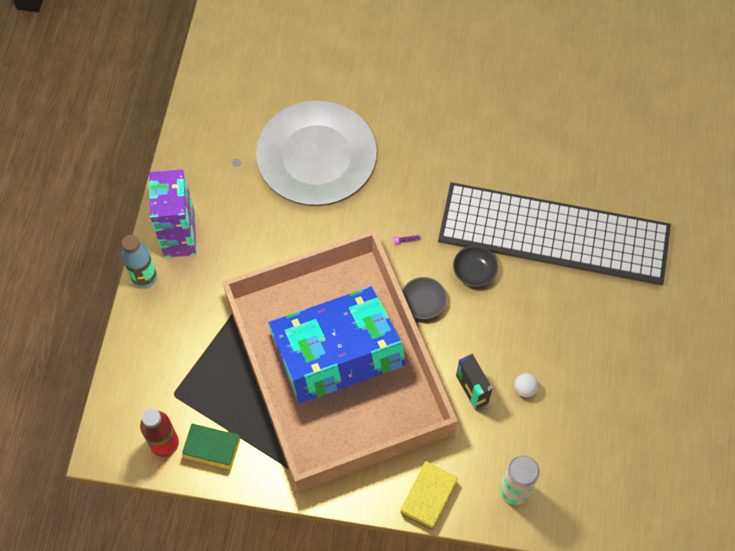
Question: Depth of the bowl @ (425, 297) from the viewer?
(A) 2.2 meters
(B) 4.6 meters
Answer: A

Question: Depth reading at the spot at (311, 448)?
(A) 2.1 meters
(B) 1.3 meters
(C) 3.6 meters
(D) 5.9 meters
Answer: A

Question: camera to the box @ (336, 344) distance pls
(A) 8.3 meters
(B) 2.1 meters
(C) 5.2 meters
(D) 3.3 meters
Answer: B

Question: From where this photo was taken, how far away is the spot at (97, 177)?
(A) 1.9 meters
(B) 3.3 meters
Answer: B

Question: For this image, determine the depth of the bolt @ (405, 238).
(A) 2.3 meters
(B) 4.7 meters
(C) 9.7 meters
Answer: A

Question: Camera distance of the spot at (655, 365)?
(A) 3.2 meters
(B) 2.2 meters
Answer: B

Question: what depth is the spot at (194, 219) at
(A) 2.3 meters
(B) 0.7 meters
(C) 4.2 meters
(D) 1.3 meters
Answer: A

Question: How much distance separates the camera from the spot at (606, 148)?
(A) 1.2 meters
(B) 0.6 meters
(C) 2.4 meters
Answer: C

